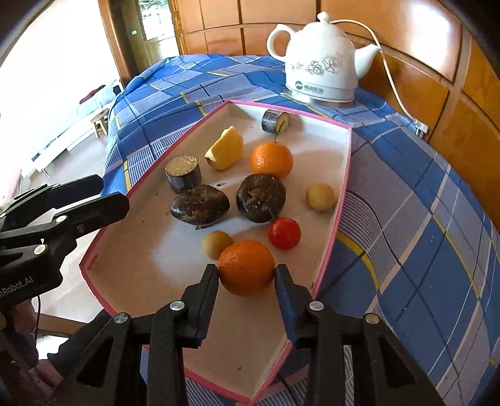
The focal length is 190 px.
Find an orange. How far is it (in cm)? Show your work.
Pixel: (247, 262)
Edge pixels: (218, 267), (274, 267)
Apparent size = 274 − 218 = 56 px
True size ≈ 3.6 cm
Depth = focal length × true size / apparent size = 190 × 3.6 / 56 = 12.2 cm
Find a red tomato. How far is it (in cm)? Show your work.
Pixel: (283, 233)
Edge pixels: (284, 217), (284, 250)
Apparent size = 250 − 217 = 33 px
True size ≈ 2.5 cm
Depth = focal length × true size / apparent size = 190 × 2.5 / 33 = 14.4 cm
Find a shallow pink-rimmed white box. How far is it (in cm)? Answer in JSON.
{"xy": [139, 264], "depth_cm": 15.6}
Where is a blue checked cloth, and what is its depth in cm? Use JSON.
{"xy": [410, 231], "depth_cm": 15.7}
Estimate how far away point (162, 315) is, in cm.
6.8
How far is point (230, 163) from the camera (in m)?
0.20
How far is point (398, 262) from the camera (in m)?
0.14
